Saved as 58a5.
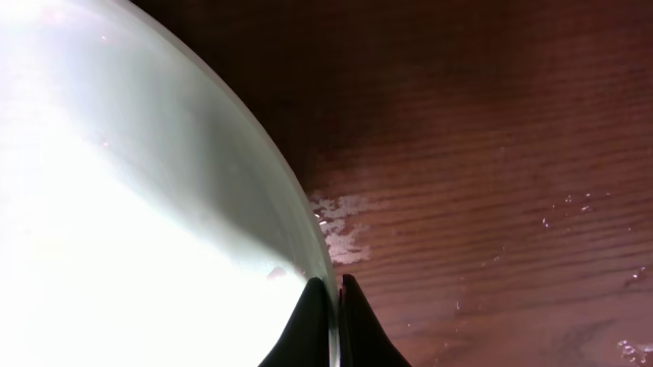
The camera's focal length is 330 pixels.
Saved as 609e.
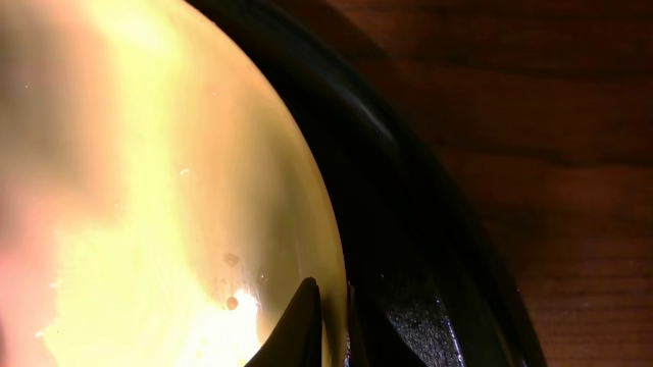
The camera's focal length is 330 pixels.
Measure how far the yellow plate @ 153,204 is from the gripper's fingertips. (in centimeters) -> roughly 6.1 centimeters
